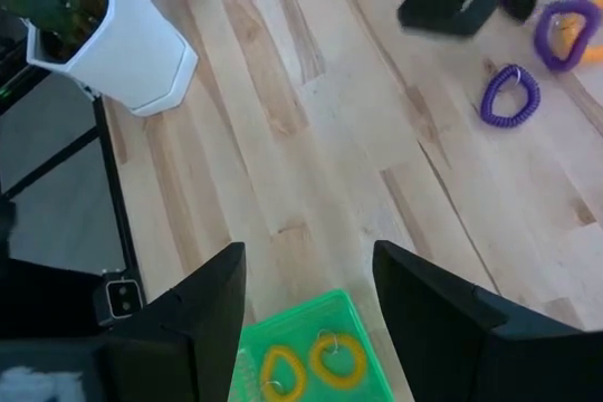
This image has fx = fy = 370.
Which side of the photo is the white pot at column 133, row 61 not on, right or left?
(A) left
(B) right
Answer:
B
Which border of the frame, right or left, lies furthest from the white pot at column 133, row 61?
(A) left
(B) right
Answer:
B
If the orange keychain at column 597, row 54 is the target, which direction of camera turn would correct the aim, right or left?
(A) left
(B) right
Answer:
B
